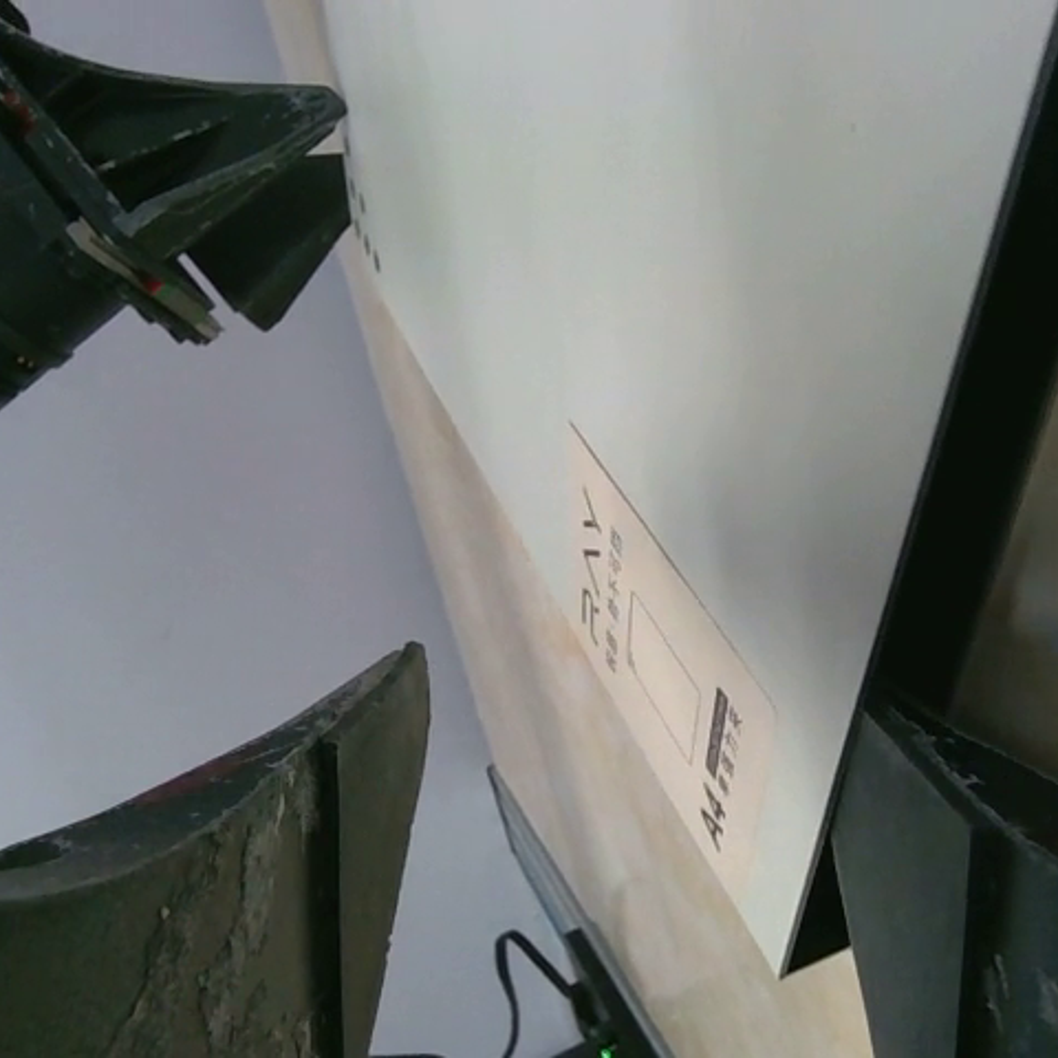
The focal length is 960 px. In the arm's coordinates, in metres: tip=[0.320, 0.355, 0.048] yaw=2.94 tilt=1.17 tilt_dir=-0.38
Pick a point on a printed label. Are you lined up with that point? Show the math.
Printed label: pixel (695, 706)
Going straight down, the gripper lands at: (714, 637)
Offset right in the image ≈ -0.002 m
Offset up in the image ≈ -0.020 m
Image right, in the arm's axes = (cos(yaw), sin(yaw)) = (cos(2.94), sin(2.94)) = (-0.980, 0.200)
Image up, in the arm's axes = (-sin(yaw), cos(yaw)) = (-0.200, -0.980)
Move = offset right · image right + offset up · image up = -0.002 · (-0.980, 0.200) + (-0.020) · (-0.200, -0.980) = (0.006, 0.019) m
Target = tip + move = (0.320, 0.355) + (0.006, 0.019) = (0.326, 0.374) m
Length of the move = √(0.006² + 0.019²) = 0.01992 m
Lined up (within 0.02 m)? 0.01992 < 0.02, so yes
